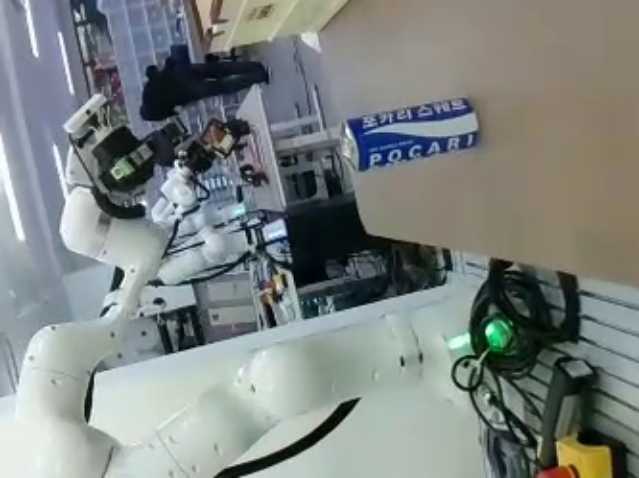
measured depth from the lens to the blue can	0.636 m
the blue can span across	0.050 m
